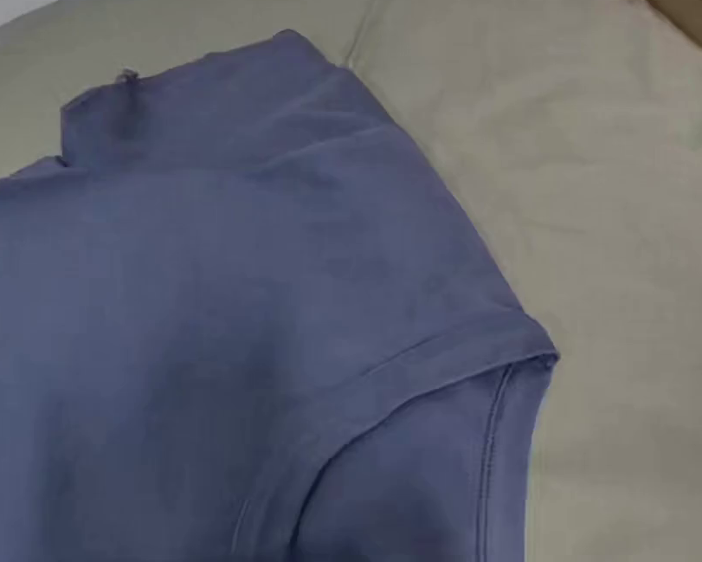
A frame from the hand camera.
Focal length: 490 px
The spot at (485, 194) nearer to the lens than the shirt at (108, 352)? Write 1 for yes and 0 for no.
0
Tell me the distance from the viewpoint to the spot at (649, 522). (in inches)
5.4 inches
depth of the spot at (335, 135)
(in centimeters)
26.8 centimeters
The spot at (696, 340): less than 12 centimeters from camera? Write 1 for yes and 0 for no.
0
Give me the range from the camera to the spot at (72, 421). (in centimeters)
19.4 centimeters
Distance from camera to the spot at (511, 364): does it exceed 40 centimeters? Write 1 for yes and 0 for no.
0
